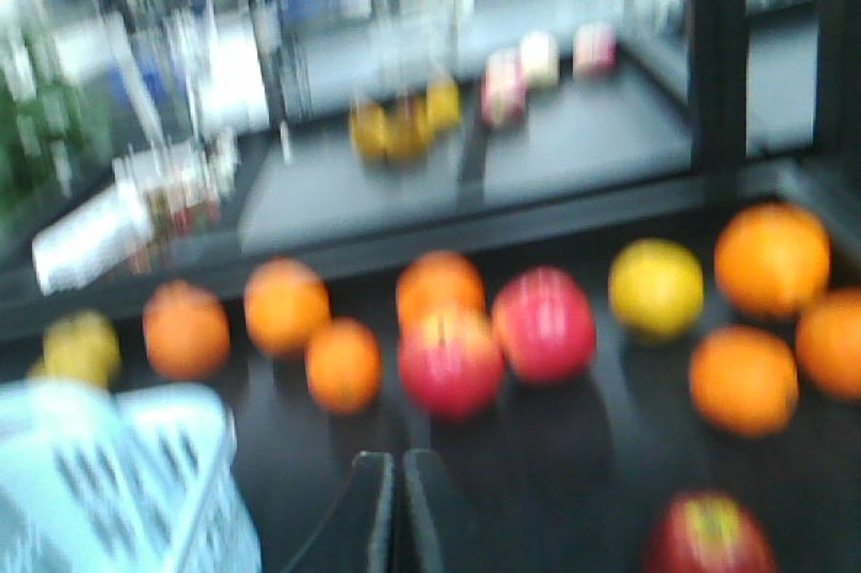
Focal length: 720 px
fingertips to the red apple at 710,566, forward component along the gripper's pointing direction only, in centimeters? approximately 22 cm
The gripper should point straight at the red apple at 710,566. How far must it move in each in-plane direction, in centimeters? 17 cm to the right / 19 cm down
